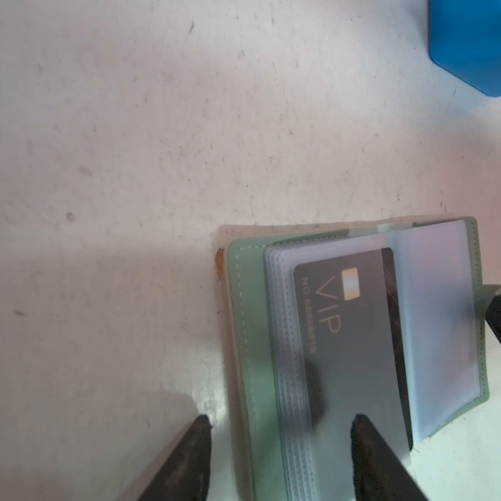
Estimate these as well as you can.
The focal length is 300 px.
[INFO] gripper advance to level with the card holder located at (244, 347): 1.8 centimetres
[INFO] the card holder located at (244, 347) left-right relation to gripper: Left
[INFO] the dark VIP card located at (353, 333) range from camera: 11.8 centimetres
